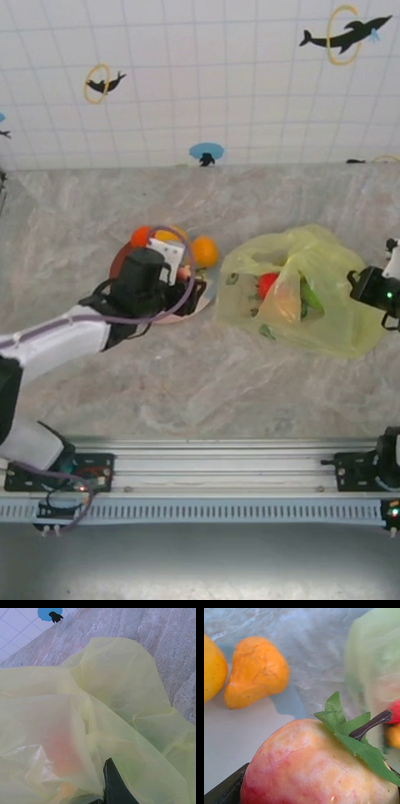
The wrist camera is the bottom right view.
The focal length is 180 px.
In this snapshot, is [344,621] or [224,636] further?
[344,621]

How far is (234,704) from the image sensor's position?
195 mm

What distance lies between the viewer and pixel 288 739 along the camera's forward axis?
2.96 inches

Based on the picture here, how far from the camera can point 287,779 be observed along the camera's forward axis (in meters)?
0.063

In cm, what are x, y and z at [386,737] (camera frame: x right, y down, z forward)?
(11.7, 4.4, 24.4)

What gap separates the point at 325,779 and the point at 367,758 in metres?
0.020

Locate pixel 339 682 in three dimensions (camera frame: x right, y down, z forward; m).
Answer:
(0.057, -0.035, 0.272)

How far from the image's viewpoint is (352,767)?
0.217ft

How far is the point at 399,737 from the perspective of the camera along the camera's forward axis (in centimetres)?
21.4

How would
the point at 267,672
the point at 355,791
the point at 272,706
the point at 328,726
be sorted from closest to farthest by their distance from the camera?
1. the point at 355,791
2. the point at 328,726
3. the point at 267,672
4. the point at 272,706

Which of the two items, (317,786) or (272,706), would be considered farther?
(272,706)

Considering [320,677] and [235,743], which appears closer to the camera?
[235,743]

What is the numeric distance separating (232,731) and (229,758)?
1.19 inches

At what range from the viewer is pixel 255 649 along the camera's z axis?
7.26 inches

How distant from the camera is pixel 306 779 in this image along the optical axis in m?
0.062

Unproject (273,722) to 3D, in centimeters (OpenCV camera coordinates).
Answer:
(-3.4, 2.0, 22.1)

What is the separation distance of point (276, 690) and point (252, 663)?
3.9 centimetres

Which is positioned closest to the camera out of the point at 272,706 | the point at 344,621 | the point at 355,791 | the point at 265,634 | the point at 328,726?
the point at 355,791

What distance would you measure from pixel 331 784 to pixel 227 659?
23.4 centimetres

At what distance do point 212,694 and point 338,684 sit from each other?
16.9cm

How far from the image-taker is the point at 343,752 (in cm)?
7.2

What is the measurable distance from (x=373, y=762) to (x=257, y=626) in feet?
0.930

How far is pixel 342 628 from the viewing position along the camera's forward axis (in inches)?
13.07
